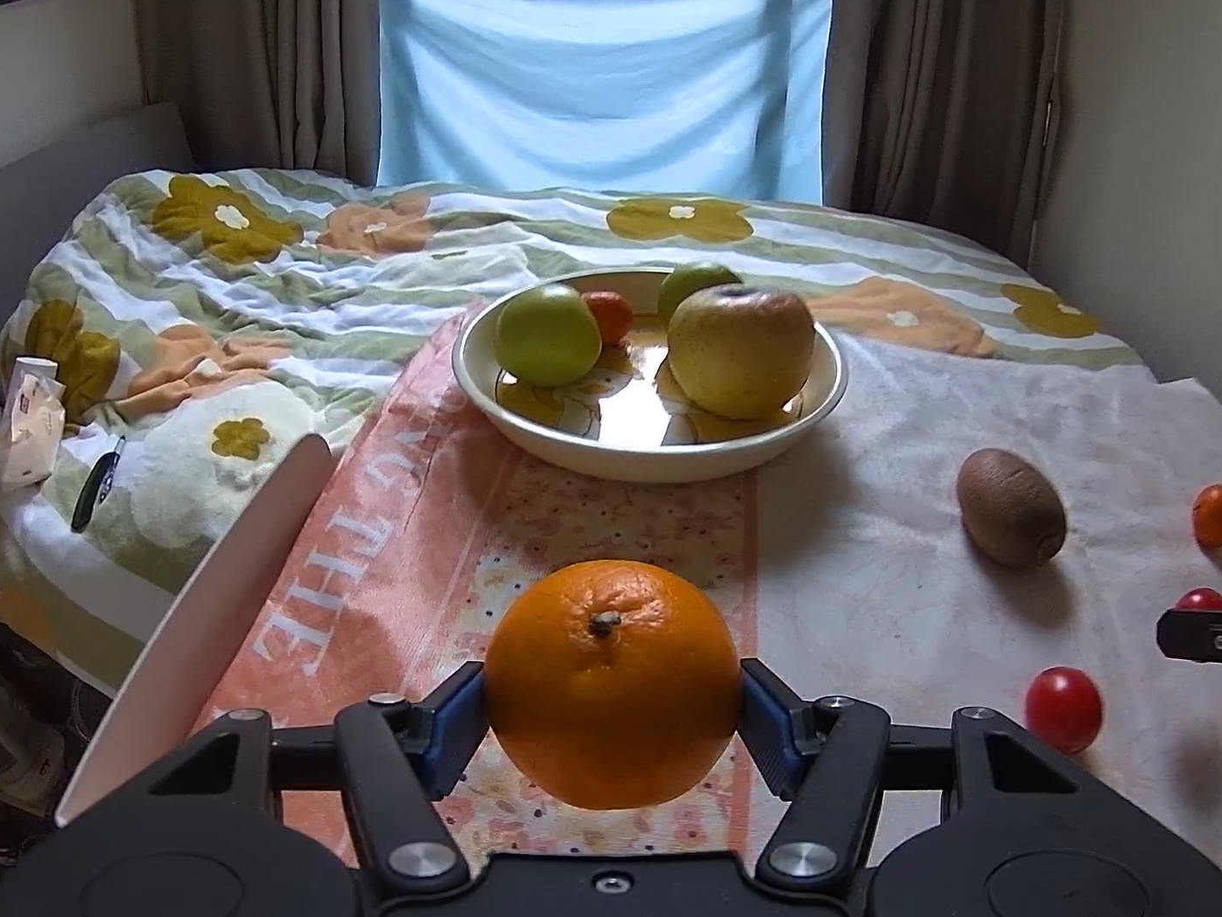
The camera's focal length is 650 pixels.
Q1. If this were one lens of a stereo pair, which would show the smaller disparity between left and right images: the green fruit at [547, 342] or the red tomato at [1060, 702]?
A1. The green fruit.

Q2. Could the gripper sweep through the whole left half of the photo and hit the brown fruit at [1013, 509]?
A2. No.

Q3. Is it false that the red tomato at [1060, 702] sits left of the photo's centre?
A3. Yes.

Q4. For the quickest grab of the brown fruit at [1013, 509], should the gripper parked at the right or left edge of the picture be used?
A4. Right.

